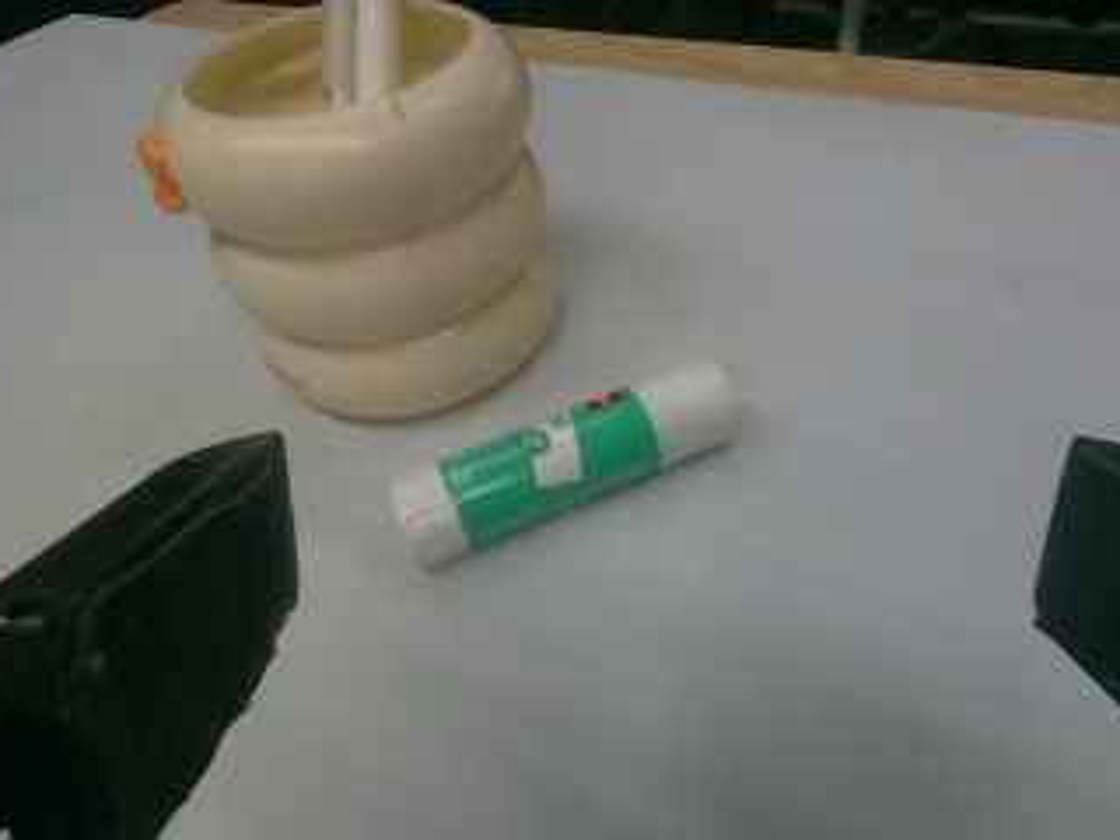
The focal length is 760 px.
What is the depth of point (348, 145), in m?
0.177
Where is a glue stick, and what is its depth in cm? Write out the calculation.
Position in the image: (540, 470)
Endpoints: (405, 526), (729, 395)
Apparent size = sqrt((729 - 405)**2 + (526 - 395)**2) = 349 px
Real size ~ 9.4 cm
Distance from the camera = focal length * real size / apparent size = 760 * 9.4 / 349 = 20.5 cm
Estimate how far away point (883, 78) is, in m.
0.420
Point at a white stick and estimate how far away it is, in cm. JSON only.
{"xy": [344, 57], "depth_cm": 22.1}
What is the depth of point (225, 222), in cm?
19.0
